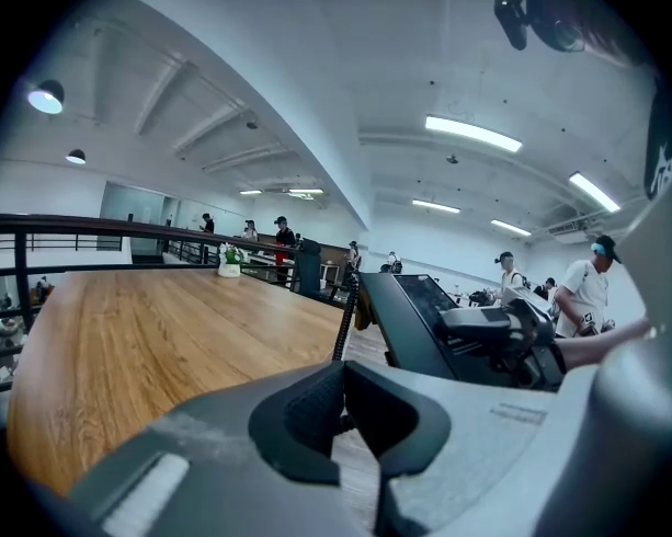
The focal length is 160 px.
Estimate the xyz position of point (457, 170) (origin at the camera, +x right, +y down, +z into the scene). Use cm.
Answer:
(242.6, -201.5, 262.5)

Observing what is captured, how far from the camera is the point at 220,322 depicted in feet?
1.21

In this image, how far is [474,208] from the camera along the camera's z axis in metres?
3.60

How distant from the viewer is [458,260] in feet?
12.80

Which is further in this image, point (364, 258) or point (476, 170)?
point (364, 258)

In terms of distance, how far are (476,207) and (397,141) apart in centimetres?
291.5

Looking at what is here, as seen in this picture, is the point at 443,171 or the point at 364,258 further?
the point at 364,258

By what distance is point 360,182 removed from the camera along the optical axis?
123.25 inches

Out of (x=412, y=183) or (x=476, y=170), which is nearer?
(x=476, y=170)

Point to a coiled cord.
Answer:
(346,313)

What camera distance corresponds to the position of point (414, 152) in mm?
2615

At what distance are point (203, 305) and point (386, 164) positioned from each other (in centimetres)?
397.2

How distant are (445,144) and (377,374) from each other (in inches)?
136.35

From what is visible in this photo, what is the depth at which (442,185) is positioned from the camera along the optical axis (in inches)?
130.27

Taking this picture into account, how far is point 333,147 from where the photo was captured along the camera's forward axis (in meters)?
1.97

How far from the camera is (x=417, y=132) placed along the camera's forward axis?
6.882 ft

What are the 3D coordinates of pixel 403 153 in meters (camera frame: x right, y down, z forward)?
(1.305, -2.250, 2.749)

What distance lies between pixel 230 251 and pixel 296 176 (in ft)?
14.26
